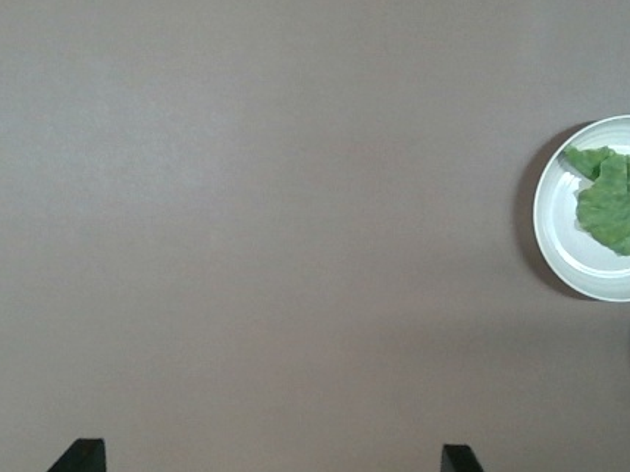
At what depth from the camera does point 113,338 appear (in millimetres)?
634

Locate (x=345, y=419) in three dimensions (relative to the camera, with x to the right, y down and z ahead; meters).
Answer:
(0.035, 0.210, 0.643)

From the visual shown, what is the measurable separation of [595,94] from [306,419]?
0.479 meters

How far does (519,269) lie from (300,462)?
1.086ft

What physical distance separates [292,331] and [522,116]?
0.343 meters

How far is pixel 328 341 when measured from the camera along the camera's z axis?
2.088 feet

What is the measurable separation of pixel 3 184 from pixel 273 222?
0.981 feet

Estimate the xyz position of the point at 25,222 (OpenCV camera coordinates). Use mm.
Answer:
(-319, -14, 623)

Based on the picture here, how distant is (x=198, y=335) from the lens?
24.97 inches

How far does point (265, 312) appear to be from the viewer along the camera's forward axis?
0.633m

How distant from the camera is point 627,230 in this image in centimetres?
61.8

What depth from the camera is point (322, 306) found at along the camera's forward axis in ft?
2.078

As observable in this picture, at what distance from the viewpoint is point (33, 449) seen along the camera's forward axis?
0.642 metres

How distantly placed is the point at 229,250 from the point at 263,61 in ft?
0.679

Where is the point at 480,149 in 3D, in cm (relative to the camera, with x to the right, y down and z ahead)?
(18.0, -9.4, 62.3)

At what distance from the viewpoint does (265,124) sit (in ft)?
2.028

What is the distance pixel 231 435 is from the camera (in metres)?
0.643

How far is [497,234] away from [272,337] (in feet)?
0.899
